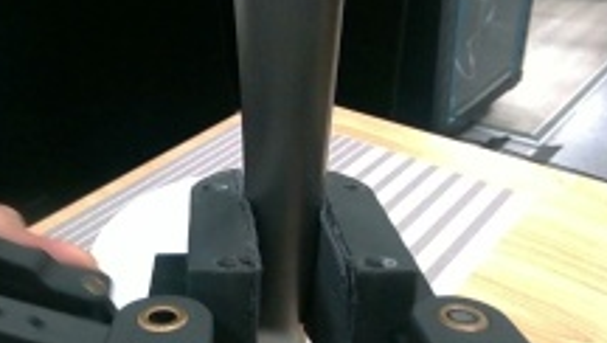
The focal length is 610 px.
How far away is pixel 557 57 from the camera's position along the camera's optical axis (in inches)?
98.26

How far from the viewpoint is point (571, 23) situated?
2.785m

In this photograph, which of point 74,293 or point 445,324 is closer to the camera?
point 445,324

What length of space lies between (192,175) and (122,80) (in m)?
0.871

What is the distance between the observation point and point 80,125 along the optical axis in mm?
1300

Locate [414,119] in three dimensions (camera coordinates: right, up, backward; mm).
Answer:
(287, 137, -1676)

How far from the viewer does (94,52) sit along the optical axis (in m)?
1.273

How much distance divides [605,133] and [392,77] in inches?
32.00

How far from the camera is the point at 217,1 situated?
4.994ft

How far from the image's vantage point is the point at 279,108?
72 millimetres

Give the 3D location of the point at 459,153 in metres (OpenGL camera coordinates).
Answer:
(0.142, 0.017, -0.590)

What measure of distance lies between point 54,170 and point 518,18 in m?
1.467

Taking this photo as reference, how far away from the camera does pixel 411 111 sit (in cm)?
165.8

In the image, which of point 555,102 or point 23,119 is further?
point 555,102

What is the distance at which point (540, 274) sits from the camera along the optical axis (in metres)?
0.446

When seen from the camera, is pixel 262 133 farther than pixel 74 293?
No

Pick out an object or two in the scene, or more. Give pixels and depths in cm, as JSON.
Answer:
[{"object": "metal table knife", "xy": [285, 60], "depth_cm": 6.9}]

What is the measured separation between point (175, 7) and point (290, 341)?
1420 millimetres
